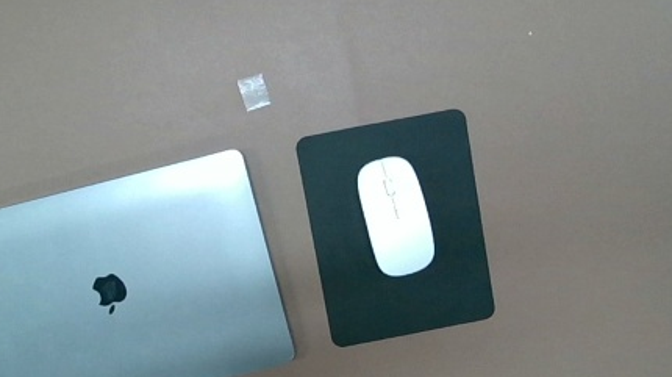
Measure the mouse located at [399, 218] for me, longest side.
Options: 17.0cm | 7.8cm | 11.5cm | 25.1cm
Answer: 11.5cm
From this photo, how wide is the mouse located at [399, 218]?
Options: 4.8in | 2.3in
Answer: 2.3in
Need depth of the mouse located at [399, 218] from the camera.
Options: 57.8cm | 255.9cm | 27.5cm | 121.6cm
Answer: 57.8cm
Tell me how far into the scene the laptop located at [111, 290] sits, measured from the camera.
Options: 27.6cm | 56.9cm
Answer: 56.9cm
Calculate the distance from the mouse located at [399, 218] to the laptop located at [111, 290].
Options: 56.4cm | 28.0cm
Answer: 28.0cm
